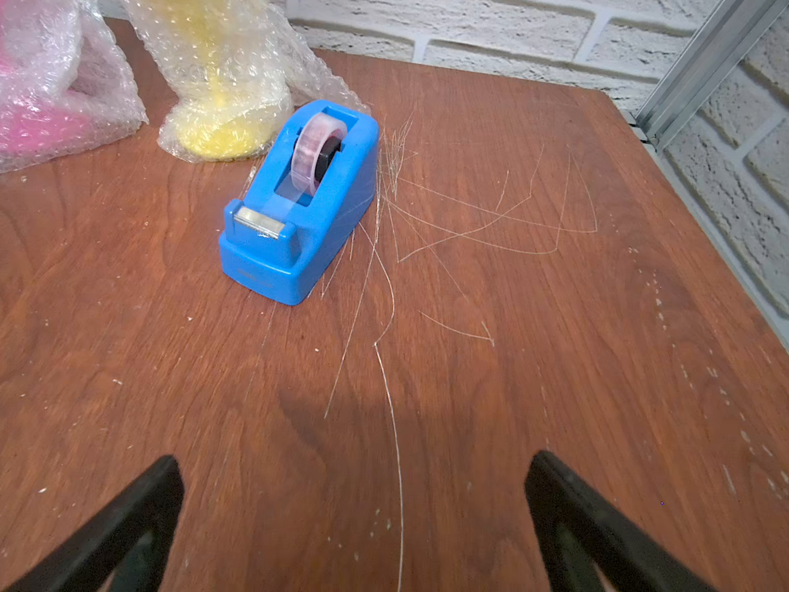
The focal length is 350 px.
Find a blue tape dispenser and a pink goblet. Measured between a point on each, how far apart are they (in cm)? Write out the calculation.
Blue tape dispenser: at (301, 201), depth ≈ 18.9 cm
Pink goblet: at (16, 125), depth ≈ 20.6 cm
Offset across the image ≈ 17.8 cm
Depth offset = 20.6 - 18.9 = 1.7 cm
Straight-line distance = √(offset across the image² + depth offset²) = √(17.8² + 1.7²) = 17.9 cm
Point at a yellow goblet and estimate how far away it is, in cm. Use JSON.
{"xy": [209, 132], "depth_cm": 23.3}
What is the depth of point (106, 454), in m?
0.141
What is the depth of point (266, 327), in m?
0.179
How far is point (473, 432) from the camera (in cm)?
15.9
